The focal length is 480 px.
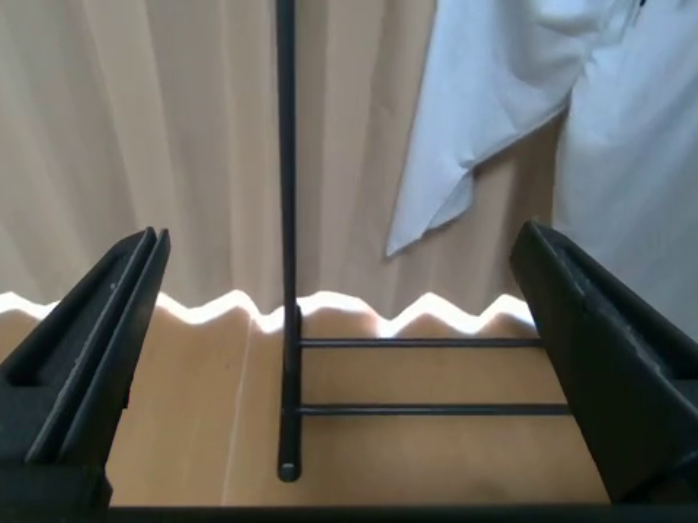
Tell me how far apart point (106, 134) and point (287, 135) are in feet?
1.376

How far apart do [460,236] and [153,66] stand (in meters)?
0.637

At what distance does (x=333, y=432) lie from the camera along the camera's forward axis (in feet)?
2.857

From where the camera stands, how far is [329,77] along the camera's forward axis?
0.814 metres

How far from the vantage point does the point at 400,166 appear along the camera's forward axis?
0.824 metres

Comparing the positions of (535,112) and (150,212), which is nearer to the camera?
(535,112)

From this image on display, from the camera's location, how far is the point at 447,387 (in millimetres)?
959

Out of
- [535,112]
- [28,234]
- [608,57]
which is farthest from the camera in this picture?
[28,234]

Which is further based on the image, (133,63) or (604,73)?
(133,63)

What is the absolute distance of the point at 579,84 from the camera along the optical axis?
0.610 m

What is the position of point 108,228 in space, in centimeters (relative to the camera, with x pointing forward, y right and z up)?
(93.5, -49.3, 6.8)

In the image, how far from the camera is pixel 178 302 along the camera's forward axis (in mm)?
1052

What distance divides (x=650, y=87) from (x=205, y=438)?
840 mm

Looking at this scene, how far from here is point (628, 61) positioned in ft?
1.864

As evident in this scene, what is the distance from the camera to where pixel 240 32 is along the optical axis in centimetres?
70.8

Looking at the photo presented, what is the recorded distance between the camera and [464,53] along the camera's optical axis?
0.692 m

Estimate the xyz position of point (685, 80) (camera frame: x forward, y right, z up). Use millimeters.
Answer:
(545, 360, 195)

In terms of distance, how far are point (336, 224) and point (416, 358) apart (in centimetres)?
32.4

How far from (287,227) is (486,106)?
34.6 centimetres

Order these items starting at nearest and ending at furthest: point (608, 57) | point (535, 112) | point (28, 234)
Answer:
1. point (608, 57)
2. point (535, 112)
3. point (28, 234)

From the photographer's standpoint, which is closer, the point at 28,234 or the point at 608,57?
the point at 608,57

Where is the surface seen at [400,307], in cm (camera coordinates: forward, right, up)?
(105.3, 11.0, -9.9)

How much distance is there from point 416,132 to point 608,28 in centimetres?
26.5
